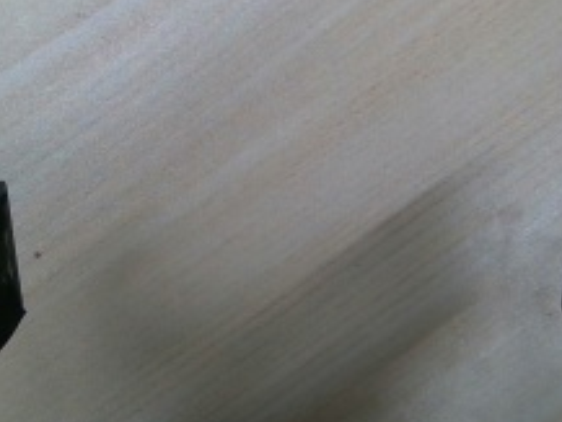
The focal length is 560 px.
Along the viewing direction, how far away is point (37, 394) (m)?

In this image, the depth of point (37, 394) is roughly 0.115 m.

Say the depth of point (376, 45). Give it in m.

Seen from the camera, point (376, 45) lies at a depth of 0.120 m.

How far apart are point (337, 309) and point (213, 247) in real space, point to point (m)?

The segment joining point (337, 309) and point (213, 247) has a length of 0.029 m.

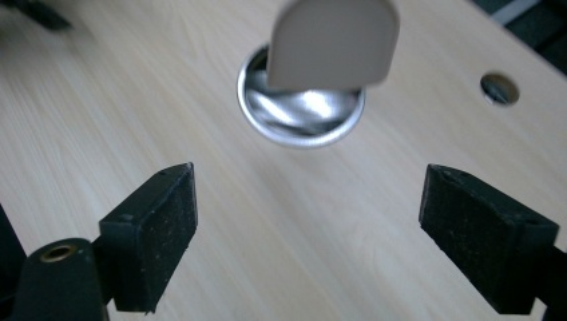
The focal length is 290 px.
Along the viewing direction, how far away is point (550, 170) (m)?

In this image, the depth of point (550, 170) is roughly 0.320 m.

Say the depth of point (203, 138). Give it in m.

Seen from the camera, point (203, 138) lies at a depth of 0.308 m.

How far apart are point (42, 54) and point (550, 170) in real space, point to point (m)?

The segment joining point (42, 54) and point (550, 170) has a length of 0.591 m.

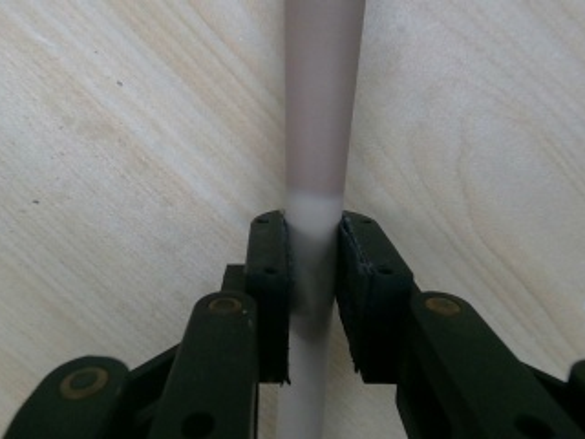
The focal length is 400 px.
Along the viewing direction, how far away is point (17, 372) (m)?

In this image, the depth of point (17, 372) is roughly 0.123 m.

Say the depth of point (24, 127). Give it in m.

Seen from the camera, point (24, 127) lies at a depth of 0.109 m.

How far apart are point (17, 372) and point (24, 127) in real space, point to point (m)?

The segment joining point (17, 372) and point (24, 127) has a length of 0.077 m.

